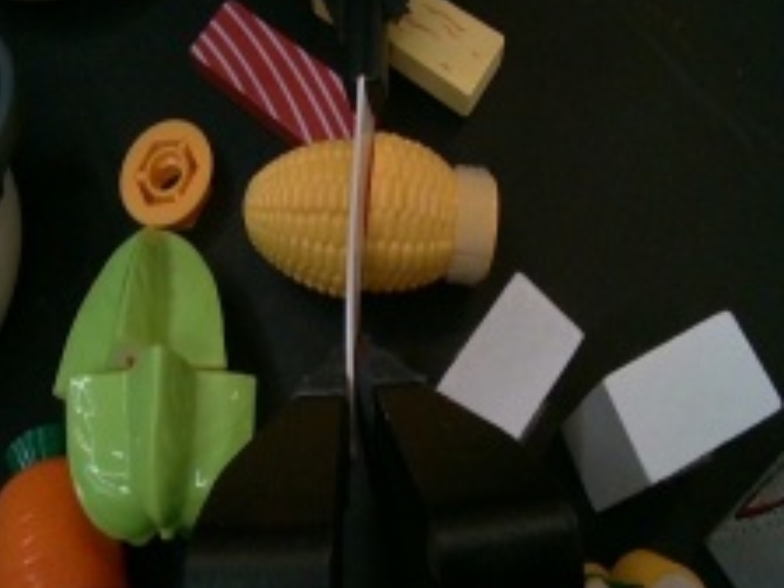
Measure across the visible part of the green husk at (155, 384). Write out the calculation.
Physical span ≈ 4.0 cm
Opposite edges: (63, 403), (224, 370)
Apparent span = √((224 − 63)² + (403 − 370)²) = 164 px
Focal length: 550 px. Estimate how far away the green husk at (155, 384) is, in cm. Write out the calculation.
Depth = focal length × physical span / apparent span = 550 × 4.0 / 164 = 13.4 cm
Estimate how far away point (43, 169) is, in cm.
21.5
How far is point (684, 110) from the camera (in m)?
0.198
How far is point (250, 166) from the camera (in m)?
0.206
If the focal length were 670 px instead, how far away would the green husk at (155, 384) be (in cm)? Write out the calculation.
Depth = focal length × physical span / apparent span = 670 × 4.0 / 164 = 16.3 cm
